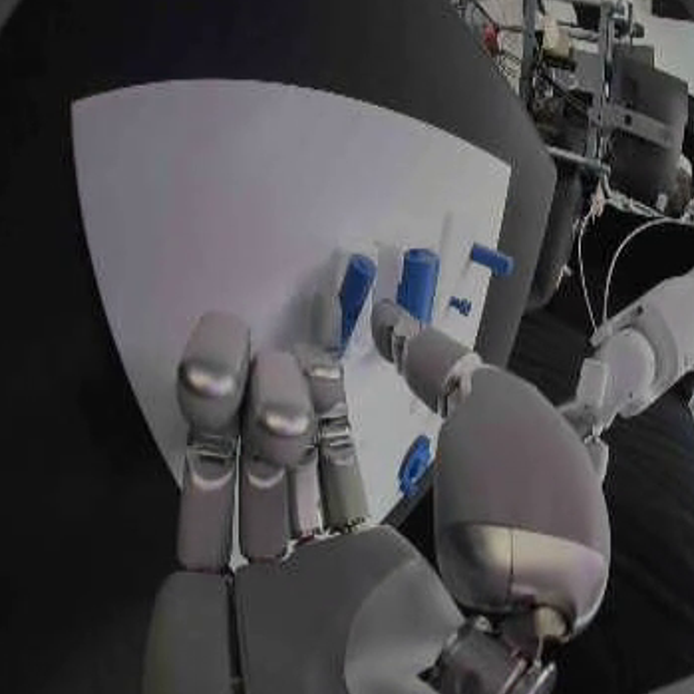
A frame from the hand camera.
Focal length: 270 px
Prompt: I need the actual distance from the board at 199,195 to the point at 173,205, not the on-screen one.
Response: approximately 1.0 cm

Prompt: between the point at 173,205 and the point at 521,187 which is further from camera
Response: the point at 521,187

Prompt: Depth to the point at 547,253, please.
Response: approximately 116.7 cm

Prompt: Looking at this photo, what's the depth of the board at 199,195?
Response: approximately 9.0 cm

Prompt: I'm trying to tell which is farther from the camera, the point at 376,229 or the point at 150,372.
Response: the point at 376,229

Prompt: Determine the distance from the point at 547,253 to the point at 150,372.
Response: approximately 163.4 cm

